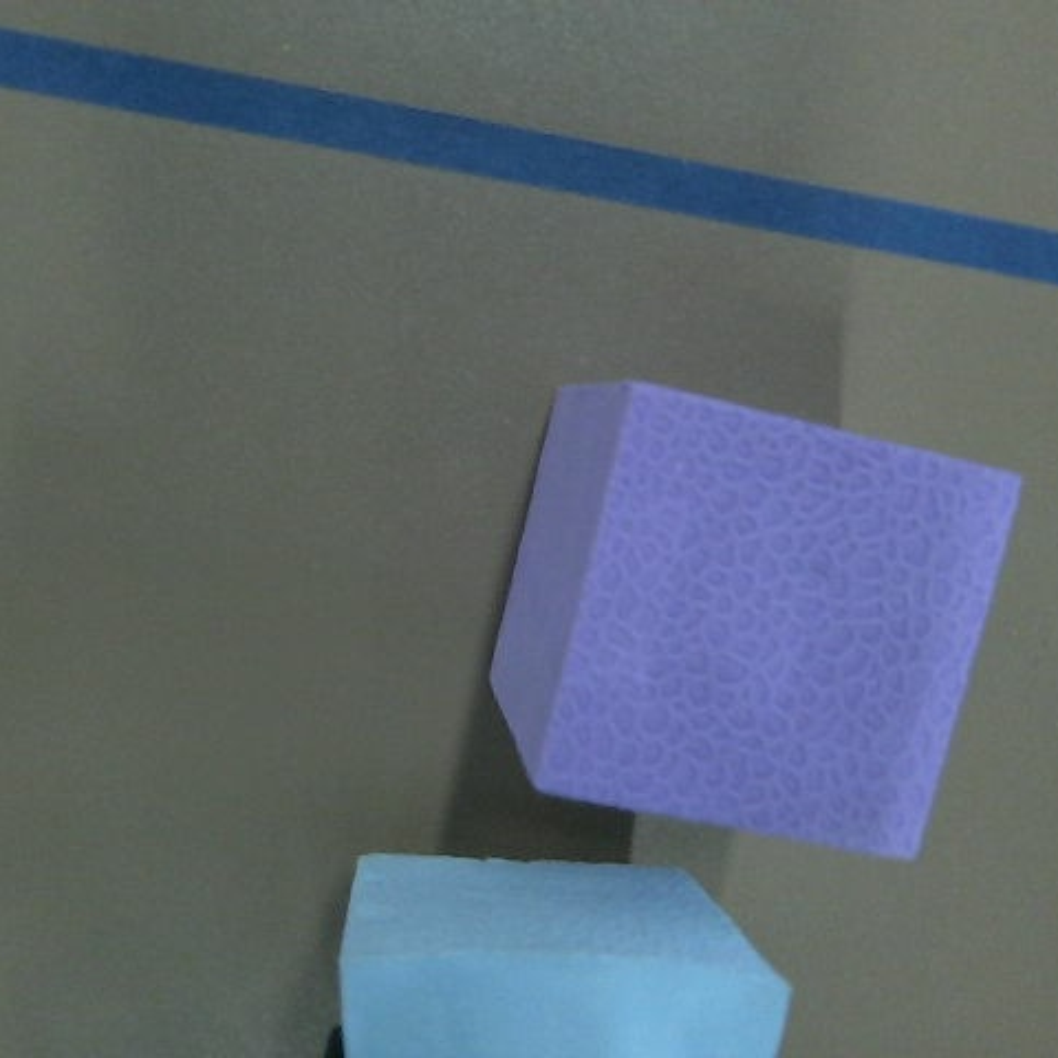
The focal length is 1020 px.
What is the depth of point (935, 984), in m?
0.23
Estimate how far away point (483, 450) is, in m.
0.20
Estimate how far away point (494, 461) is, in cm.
20.1
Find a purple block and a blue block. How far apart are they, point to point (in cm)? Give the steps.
Purple block: pixel (748, 605), depth ≈ 14.7 cm
Blue block: pixel (472, 957), depth ≈ 13.9 cm
Offset across the image ≈ 6.2 cm
Depth offset = 14.7 - 13.9 = 0.8 cm
Distance = √(offset across the image² + depth offset²) = √(6.2² + 0.8²) = 6.3 cm
